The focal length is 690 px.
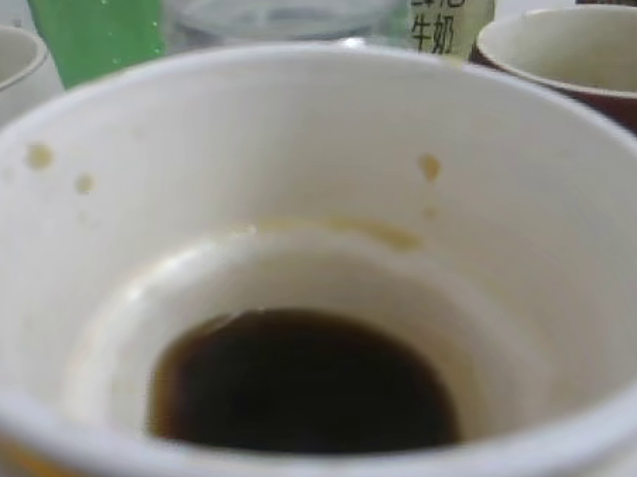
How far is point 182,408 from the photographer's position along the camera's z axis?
3.86 inches

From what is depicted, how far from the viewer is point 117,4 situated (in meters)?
0.263

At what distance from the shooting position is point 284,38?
5.60 inches

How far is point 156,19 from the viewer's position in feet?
0.906

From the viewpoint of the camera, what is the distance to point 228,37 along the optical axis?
144 mm

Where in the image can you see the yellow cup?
[293,188]

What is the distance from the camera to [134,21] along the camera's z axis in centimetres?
27.0

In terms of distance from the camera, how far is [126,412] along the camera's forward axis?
0.092 metres
